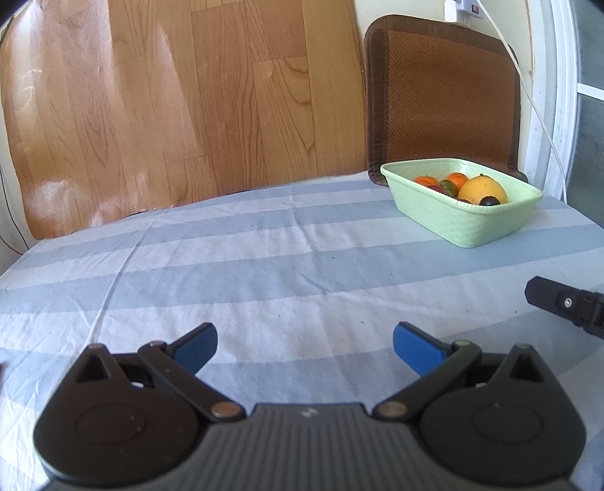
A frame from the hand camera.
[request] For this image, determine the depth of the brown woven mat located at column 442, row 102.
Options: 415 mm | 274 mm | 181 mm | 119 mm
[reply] 415 mm
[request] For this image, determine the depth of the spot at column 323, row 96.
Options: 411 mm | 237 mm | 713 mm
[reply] 411 mm
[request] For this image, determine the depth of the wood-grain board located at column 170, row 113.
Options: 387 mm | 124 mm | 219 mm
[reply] 387 mm
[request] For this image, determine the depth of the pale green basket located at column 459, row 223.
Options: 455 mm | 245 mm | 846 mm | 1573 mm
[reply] 245 mm
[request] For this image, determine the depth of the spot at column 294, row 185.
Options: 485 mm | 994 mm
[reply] 485 mm
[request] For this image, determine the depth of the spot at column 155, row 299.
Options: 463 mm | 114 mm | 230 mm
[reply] 230 mm
